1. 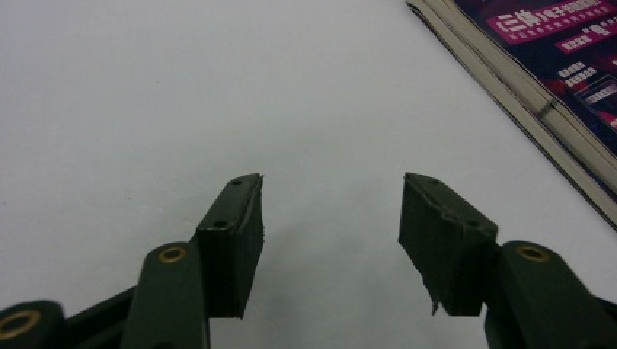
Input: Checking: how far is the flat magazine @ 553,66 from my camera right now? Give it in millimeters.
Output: 179
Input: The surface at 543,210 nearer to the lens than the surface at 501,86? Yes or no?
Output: yes
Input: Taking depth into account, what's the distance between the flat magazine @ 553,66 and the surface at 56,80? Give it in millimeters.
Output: 269
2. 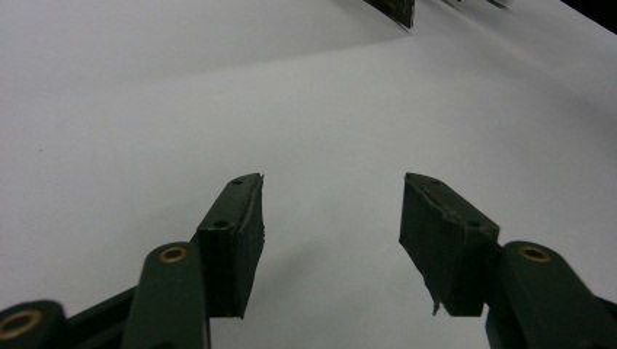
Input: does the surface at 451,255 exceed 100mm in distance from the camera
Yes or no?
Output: no
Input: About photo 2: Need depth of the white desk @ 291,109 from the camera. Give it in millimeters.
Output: 195
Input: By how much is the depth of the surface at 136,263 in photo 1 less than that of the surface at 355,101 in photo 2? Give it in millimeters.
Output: 98
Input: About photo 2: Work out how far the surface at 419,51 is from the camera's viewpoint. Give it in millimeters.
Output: 274
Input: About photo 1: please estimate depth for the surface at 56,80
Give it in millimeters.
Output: 158
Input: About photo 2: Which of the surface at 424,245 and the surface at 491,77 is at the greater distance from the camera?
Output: surface at 491,77
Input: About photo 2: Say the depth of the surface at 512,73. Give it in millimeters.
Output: 288
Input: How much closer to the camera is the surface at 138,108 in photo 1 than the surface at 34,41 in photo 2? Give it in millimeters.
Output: 27
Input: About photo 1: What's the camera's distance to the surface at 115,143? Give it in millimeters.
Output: 142
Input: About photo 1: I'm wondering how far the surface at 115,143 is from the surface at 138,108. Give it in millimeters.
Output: 23
